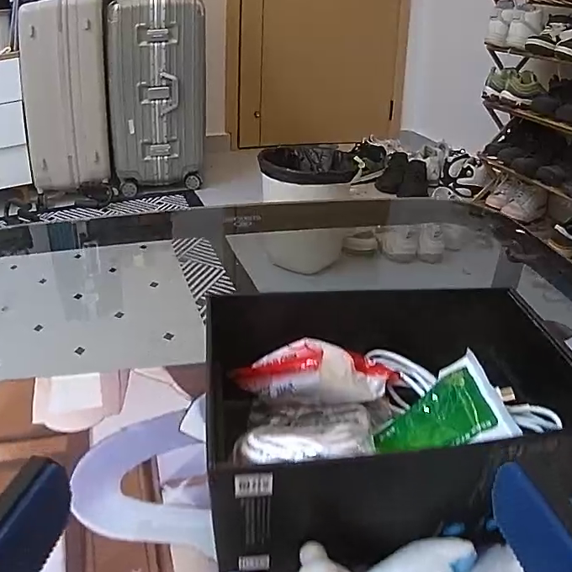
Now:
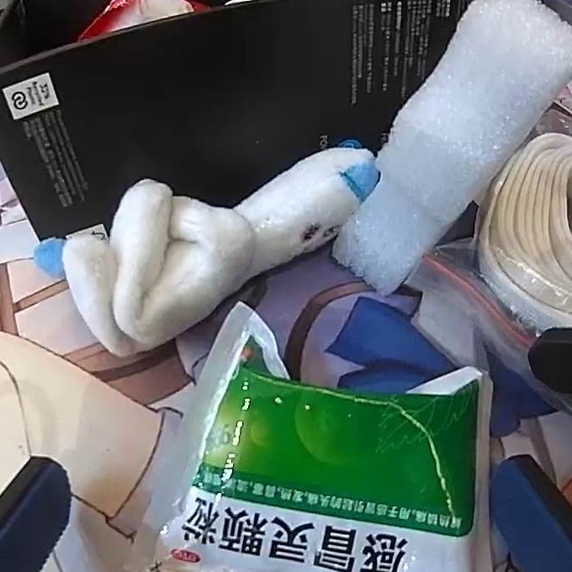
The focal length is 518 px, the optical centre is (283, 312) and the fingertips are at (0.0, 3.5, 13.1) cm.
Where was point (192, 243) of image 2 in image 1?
out of view
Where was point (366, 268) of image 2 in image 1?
out of view
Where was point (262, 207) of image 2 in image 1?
out of view
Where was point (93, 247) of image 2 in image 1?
out of view
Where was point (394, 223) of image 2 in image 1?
out of view
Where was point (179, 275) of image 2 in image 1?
out of view
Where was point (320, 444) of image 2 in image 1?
out of view
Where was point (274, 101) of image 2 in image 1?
[419, 505]
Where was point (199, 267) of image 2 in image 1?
out of view
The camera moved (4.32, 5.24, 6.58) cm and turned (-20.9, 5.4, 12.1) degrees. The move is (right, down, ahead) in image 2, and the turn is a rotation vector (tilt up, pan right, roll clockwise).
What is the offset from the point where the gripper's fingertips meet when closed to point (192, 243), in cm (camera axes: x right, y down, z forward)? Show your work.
Match in image 1: out of view, so can't triangulate
Depth ~ 12.5 cm
Right of the camera = (x - centre x) * depth / focal length = (192 - 283) * 12.5 / 518 = -2.2 cm
Down from the camera = (y - centre y) * depth / focal length = (243 - 312) * 12.5 / 518 = -1.7 cm
From the fingertips = (right, down, depth) - fingertips = (-2.2, -1.7, 12.5) - (0.0, 3.5, 13.1) = (-2.2, -5.2, -0.6) cm
Would closing now pinch that exact spot? no
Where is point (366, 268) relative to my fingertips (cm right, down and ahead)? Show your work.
Match in image 1: out of view, so can't triangulate
Depth ~ 14.8 cm
Right of the camera = (x - centre x) * depth / focal length = (366 - 283) * 14.8 / 518 = 2.4 cm
Down from the camera = (y - centre y) * depth / focal length = (268 - 312) * 14.8 / 518 = -1.3 cm
From the fingertips = (right, down, depth) - fingertips = (2.4, -1.3, 14.8) - (0.0, 3.5, 13.1) = (2.4, -4.8, 1.7) cm
Would closing now pinch that exact spot? no
